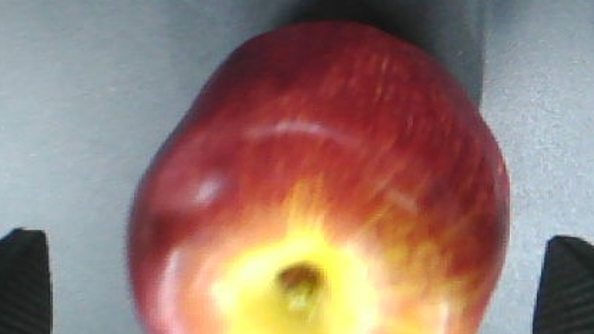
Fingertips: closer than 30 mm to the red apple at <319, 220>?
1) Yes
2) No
1

